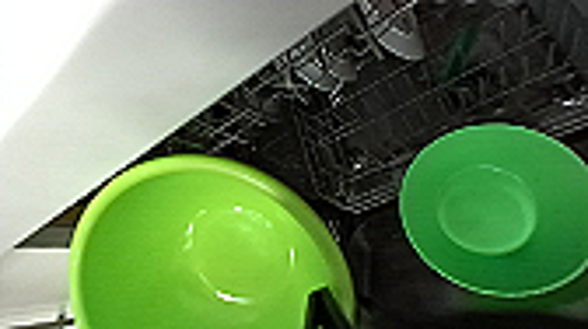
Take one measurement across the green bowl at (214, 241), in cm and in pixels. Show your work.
Actual size ≈ 13.0 cm
Edge pixels: (75, 241), (330, 241)
Size in the image = 330 − 75 = 255 px
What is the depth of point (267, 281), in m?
0.177
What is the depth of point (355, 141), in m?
0.679
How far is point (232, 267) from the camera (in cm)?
18.2
